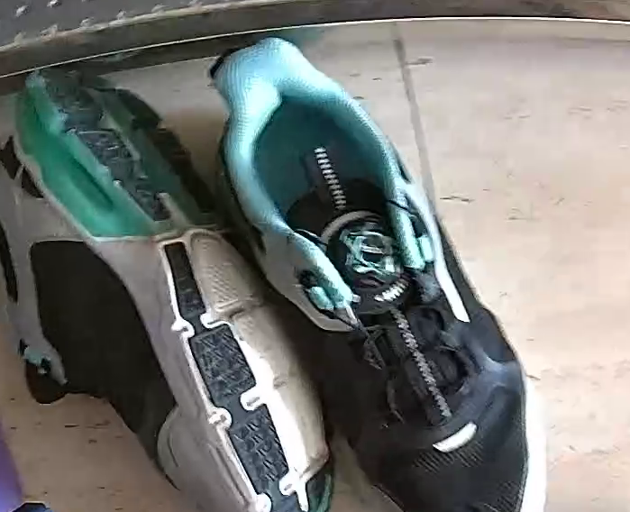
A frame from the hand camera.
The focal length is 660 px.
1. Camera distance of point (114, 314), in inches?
9.6 inches.
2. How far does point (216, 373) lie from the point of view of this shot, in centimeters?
23.4 centimeters.
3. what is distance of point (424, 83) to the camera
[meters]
0.339 meters.
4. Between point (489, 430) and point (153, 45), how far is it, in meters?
0.228 meters.
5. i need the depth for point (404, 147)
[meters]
0.330 meters.
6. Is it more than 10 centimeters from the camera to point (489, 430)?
Yes.
